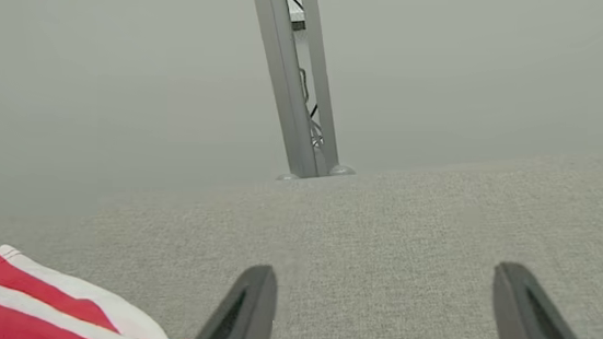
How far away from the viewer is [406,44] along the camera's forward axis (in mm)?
657

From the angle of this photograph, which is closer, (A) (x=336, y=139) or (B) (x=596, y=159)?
(B) (x=596, y=159)

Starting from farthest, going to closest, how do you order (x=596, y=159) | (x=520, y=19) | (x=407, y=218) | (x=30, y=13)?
(x=30, y=13) > (x=520, y=19) > (x=596, y=159) > (x=407, y=218)

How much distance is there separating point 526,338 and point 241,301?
1.89 inches

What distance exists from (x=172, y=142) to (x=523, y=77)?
45.3 centimetres

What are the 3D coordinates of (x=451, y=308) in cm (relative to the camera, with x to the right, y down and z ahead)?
(6.9, 6.5, 24.0)

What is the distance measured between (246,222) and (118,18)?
0.420 m

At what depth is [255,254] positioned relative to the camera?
31.1cm

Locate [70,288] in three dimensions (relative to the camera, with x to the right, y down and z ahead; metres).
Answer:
(-0.116, 0.061, 0.285)

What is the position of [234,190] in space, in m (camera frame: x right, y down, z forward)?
(-0.048, 0.016, 0.407)

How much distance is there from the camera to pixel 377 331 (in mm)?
234

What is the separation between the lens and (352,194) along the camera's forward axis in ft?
1.218

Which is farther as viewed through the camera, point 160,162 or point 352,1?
point 160,162

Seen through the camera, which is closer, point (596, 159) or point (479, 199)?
point (479, 199)

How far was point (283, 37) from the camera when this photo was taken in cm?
66.9

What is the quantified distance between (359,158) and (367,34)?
0.160 meters

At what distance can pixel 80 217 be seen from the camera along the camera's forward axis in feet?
1.327

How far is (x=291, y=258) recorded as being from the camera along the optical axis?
0.986 feet

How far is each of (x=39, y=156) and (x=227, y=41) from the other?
0.300m

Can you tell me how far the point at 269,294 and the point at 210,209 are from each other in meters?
0.290

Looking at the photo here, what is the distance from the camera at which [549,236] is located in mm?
287

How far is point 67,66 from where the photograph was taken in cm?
70.7

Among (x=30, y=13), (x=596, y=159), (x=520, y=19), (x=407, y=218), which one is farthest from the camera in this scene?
(x=30, y=13)
